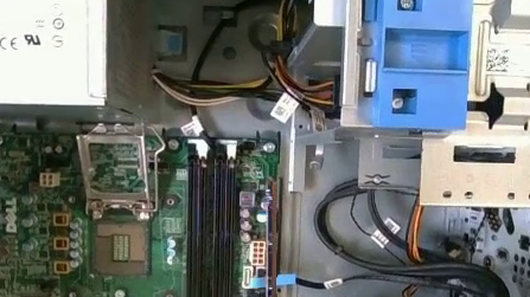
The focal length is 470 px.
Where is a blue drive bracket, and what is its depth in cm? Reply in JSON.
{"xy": [420, 2], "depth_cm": 19.8}
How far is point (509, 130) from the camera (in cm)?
21.3
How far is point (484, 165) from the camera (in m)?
0.214
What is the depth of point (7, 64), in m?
0.206
